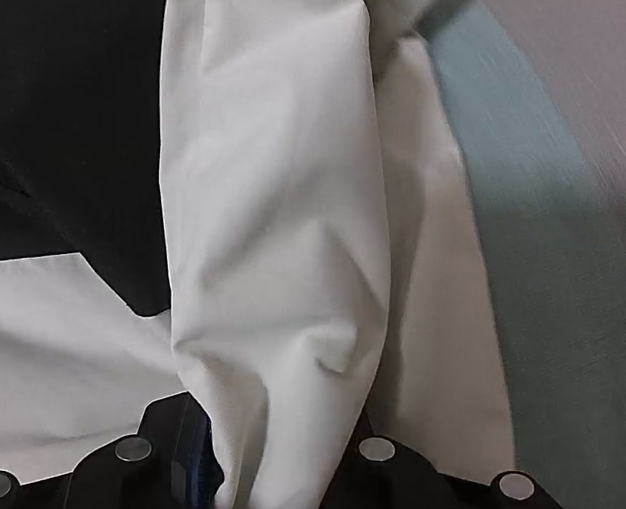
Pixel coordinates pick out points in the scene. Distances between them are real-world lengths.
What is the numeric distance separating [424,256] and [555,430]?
0.065 m

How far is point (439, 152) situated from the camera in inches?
5.36

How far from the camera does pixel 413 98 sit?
5.50 inches

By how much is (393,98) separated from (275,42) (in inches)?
1.96

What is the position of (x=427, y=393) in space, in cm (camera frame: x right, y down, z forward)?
(3.0, 3.6, 11.4)

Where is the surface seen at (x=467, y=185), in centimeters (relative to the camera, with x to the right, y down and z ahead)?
(4.9, -2.1, 13.9)

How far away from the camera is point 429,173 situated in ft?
0.438

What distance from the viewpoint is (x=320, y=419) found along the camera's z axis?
0.084 meters

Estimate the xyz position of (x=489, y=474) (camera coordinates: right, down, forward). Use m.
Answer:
(0.048, 0.057, 0.105)

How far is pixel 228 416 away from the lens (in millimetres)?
85

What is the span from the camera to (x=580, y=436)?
0.358ft

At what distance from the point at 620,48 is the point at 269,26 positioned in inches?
5.13

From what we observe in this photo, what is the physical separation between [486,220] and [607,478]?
0.088 meters

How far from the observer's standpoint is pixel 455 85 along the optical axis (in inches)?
5.88

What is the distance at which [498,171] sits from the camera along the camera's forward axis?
5.42 inches

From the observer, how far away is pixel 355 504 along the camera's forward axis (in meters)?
0.074

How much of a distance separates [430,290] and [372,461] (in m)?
0.055
